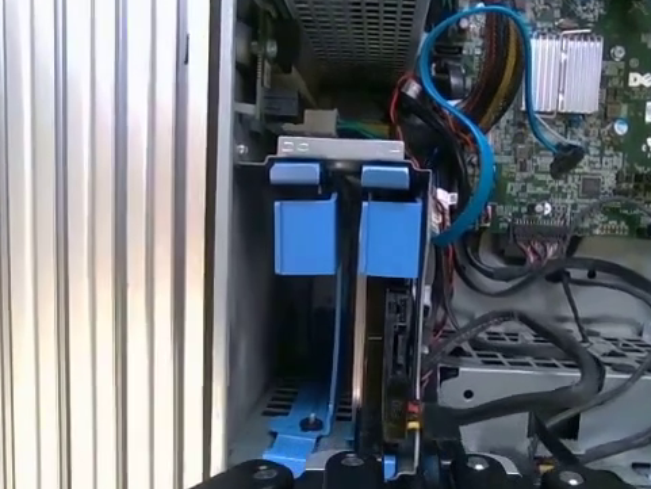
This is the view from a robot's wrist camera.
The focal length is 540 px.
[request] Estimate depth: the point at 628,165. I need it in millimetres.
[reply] 304 millimeters
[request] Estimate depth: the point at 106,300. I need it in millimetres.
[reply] 366 millimeters
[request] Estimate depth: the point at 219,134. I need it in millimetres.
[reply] 179 millimeters
